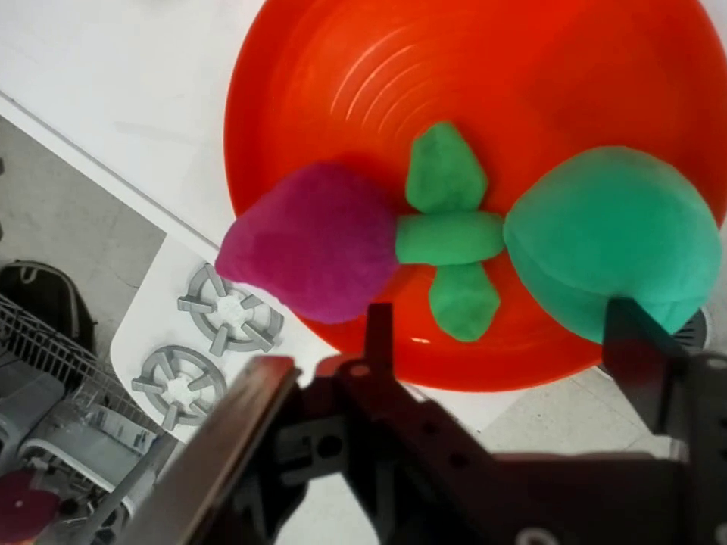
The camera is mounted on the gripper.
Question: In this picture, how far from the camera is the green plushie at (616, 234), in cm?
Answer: Roughly 15.3 cm.

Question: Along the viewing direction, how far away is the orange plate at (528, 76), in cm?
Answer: Roughly 19.5 cm.

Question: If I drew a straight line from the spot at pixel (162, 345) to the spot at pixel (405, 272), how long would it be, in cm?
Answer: Roughly 64.4 cm.

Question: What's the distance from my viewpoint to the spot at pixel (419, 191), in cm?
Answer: Roughly 20.8 cm.

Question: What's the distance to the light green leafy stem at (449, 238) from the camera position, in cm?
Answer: Roughly 20.7 cm.

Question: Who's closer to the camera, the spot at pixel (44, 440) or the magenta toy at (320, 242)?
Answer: The magenta toy at (320, 242).

